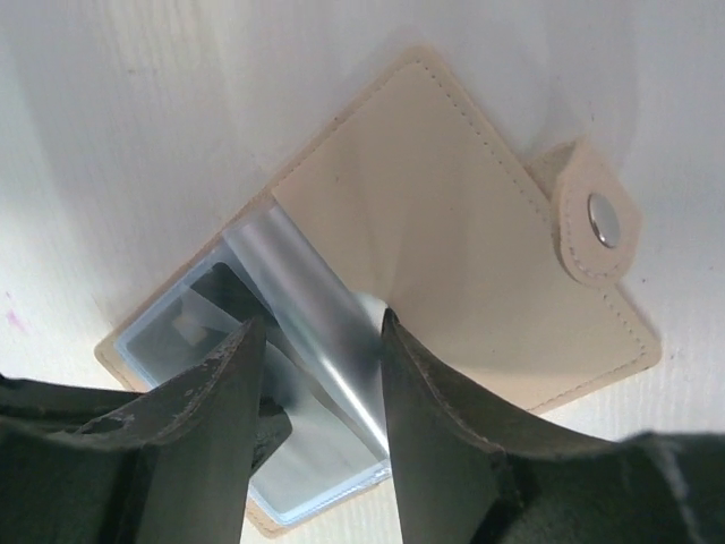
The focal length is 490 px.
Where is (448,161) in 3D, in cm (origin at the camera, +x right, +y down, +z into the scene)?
(2.2, -2.9, 13.1)

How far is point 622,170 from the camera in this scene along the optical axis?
122 millimetres

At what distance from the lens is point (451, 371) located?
0.10 m

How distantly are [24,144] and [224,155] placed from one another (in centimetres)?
8.3

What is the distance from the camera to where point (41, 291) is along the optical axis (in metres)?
0.19

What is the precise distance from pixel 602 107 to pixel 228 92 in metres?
0.10

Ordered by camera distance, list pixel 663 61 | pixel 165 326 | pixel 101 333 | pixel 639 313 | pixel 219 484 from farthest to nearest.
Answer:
pixel 101 333 > pixel 165 326 > pixel 639 313 > pixel 663 61 > pixel 219 484

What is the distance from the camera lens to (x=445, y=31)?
0.395 feet

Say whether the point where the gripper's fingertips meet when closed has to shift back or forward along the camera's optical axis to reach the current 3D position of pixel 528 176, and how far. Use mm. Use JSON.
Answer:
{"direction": "back", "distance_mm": 22}

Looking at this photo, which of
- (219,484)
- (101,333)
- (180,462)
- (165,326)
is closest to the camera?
(180,462)

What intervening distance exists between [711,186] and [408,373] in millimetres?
84

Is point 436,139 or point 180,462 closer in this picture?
point 180,462

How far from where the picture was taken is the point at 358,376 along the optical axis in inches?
5.78

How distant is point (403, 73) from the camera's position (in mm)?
126

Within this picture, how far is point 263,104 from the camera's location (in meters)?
0.14

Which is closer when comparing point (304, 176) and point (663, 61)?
point (663, 61)

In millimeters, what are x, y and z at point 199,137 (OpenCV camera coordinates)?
(-50, -42, 148)

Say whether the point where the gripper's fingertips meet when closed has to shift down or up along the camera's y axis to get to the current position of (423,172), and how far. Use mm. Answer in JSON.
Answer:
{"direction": "up", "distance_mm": 44}

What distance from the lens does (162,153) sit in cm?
15.3

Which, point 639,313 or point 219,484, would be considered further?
point 639,313

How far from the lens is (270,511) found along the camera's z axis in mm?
192

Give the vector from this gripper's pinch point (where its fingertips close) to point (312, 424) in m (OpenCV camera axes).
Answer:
(-0.004, 0.035, 0.016)

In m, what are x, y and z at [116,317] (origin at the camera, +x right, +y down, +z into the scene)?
(-0.097, 0.018, 0.185)

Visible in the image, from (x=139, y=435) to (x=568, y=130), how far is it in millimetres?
114

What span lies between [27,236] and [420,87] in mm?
161

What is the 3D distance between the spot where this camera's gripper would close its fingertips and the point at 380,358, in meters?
0.02

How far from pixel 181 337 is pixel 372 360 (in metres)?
0.07
